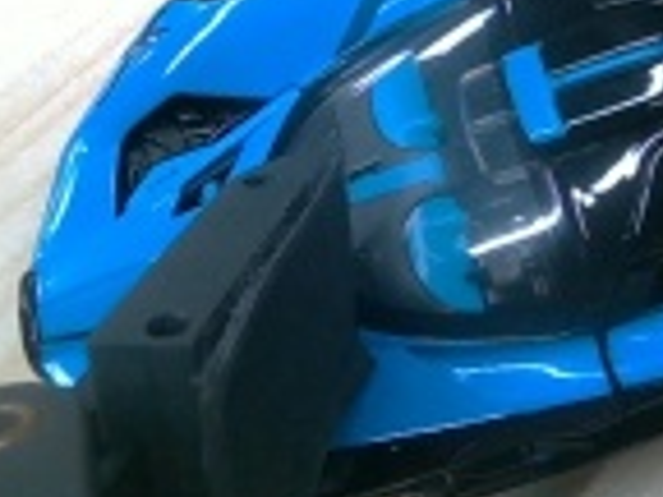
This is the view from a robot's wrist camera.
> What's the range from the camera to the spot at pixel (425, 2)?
120mm
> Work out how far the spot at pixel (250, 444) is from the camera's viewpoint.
75mm
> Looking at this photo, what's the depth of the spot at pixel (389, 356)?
102mm
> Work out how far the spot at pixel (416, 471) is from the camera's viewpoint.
101mm
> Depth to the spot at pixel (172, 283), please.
77mm
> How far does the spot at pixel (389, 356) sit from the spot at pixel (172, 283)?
32mm
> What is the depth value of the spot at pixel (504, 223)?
107mm
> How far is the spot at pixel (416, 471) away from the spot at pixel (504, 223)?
27mm
